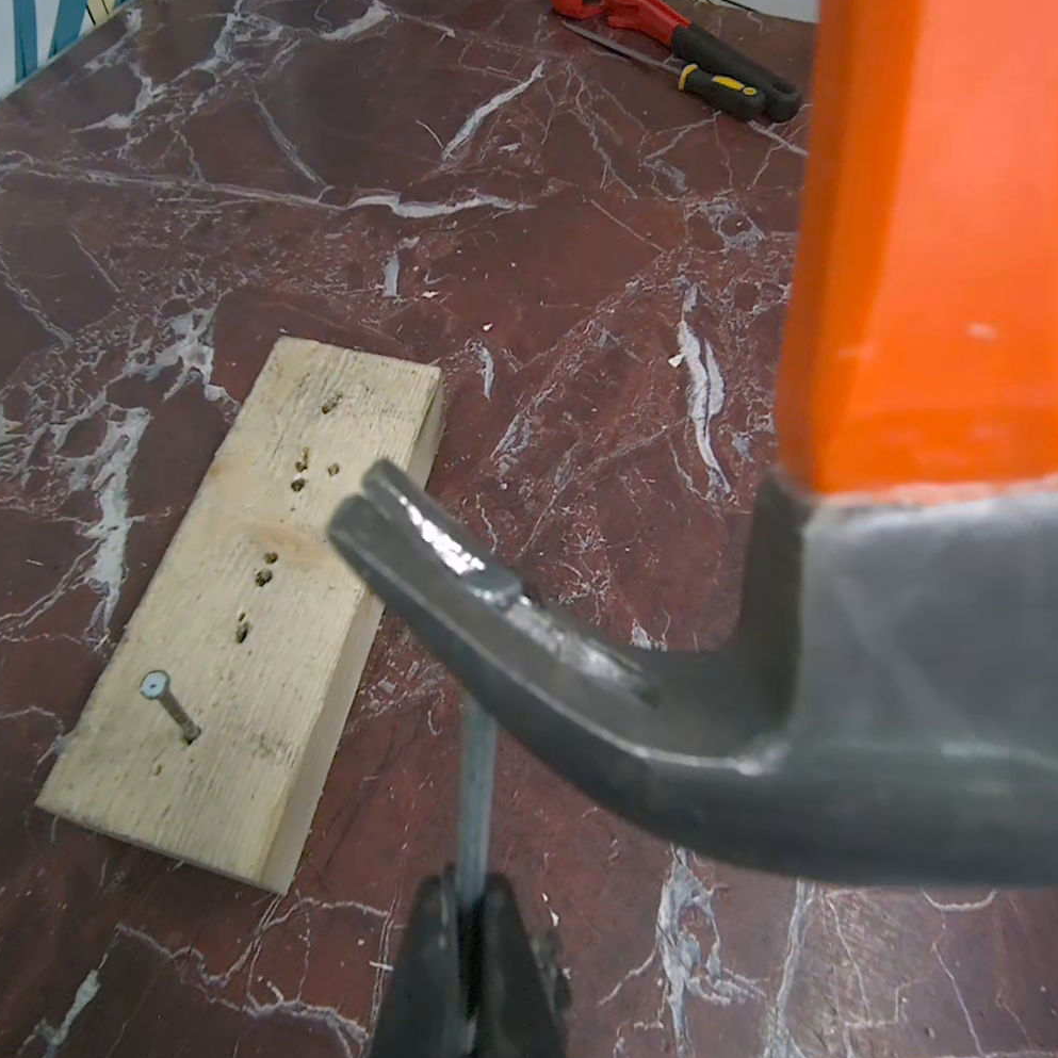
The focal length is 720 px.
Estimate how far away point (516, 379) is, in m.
0.370
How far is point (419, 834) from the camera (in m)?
0.260
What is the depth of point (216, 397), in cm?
36.9
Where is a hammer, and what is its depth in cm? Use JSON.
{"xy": [914, 728], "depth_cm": 6.7}
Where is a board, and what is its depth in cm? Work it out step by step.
Location: (254, 621)
Opposite edges: (160, 851), (331, 346)
Size in the image = √((331 - 160)² + (851 - 346)²) = 533 px
Physical size ≈ 20.0 cm
Depth = focal length × physical size / size in the image = 720 × 20.0 / 533 = 27.0 cm
